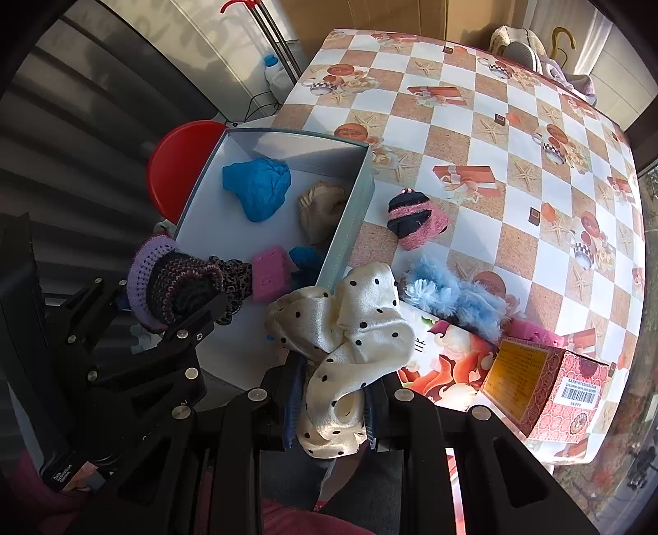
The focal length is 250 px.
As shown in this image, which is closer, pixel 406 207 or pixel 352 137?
pixel 406 207

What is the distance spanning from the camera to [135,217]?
2.851 feet

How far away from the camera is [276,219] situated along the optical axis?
351mm

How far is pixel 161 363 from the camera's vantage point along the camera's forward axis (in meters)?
0.106

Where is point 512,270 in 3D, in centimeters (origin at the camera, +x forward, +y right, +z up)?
(27.6, 24.0, 1.3)

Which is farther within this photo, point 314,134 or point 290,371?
point 314,134

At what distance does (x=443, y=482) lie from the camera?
0.136 ft

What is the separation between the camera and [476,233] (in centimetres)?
29.2

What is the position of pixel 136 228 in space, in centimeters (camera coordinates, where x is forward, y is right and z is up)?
(89.3, -89.5, 24.0)

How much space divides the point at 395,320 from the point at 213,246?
0.334m

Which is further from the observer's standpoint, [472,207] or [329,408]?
[472,207]

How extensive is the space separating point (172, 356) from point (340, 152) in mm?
264

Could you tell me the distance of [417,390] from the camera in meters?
0.229

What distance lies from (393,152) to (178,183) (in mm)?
541

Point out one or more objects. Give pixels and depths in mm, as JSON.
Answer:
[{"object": "pink sponge", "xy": [272, 276], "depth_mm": 306}, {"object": "cream polka-dot scrunchie", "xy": [346, 329], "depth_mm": 100}]

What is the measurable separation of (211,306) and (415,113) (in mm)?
395

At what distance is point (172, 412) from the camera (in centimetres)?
6.3

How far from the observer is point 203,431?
6.2 cm
